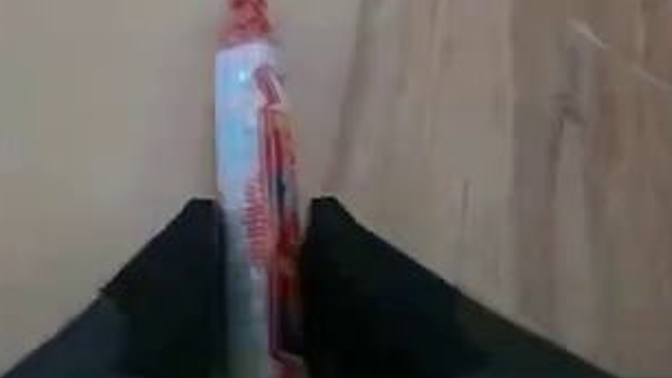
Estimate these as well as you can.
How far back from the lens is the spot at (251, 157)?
95 millimetres

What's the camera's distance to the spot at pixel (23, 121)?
99 millimetres

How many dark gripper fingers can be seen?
There are two dark gripper fingers.

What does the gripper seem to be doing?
Gripping a wrapped item

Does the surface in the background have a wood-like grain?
Yes

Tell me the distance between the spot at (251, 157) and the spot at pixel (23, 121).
35 millimetres

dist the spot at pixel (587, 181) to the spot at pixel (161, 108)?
63 millimetres

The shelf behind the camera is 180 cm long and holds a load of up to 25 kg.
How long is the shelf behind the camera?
180 cm

